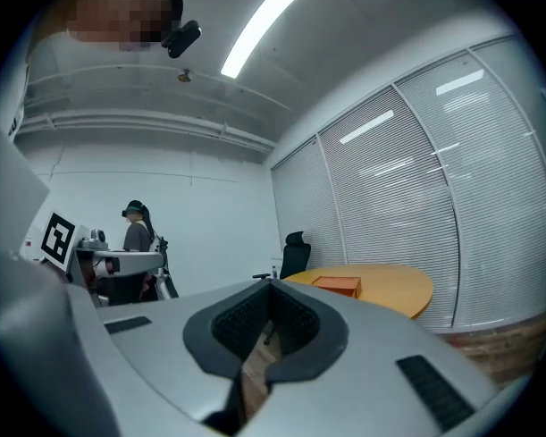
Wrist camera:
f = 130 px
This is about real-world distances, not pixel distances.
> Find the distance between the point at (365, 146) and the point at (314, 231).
1.19 m
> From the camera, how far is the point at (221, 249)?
1.99 m
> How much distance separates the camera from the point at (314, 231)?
1.75 m
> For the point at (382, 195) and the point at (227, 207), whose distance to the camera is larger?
the point at (227, 207)
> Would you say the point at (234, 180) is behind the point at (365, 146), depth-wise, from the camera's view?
yes
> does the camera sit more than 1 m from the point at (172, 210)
yes
